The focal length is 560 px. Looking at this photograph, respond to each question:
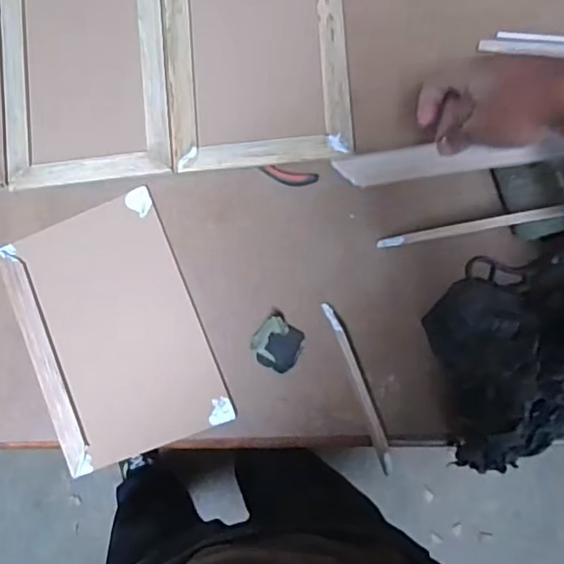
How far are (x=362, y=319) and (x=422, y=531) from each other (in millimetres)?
933

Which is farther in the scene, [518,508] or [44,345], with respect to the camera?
[518,508]

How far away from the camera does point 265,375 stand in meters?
0.66

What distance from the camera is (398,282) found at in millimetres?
666

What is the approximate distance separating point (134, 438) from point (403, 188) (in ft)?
1.40

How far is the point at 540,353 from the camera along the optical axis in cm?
63.8

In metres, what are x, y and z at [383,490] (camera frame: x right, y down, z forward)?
(0.216, 0.490, 1.380)

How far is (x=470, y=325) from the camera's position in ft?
2.10

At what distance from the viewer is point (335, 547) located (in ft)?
1.79

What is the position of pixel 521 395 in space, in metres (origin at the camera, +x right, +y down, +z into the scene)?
(0.233, 0.116, 0.634)

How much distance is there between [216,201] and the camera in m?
0.66

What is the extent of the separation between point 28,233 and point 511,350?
0.56 meters

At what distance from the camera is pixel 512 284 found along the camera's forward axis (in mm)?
677

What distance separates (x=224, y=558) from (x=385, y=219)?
0.40 m

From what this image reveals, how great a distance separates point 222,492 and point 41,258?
3.055 ft

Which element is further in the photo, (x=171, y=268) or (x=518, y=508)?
(x=518, y=508)

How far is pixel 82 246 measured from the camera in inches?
25.54

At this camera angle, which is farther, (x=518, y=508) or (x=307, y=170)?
(x=518, y=508)

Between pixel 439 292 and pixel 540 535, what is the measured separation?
0.98 meters

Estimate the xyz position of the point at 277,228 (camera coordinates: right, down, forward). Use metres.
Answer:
(-0.013, -0.063, 0.669)

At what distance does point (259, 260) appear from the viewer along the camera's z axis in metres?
0.67
